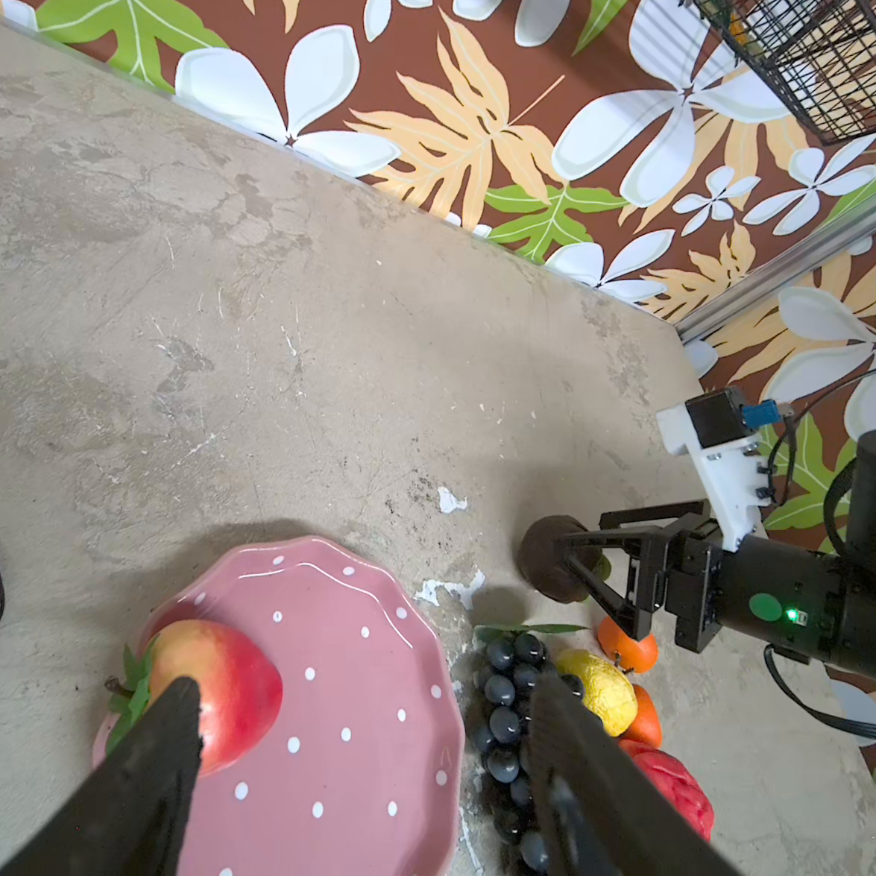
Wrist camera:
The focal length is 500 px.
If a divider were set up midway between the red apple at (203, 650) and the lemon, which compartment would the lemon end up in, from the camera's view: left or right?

Right

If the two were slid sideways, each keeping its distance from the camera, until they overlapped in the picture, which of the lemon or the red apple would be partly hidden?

The lemon

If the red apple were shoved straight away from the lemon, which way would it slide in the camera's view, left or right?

Left

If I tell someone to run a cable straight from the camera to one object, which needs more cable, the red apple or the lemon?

The lemon

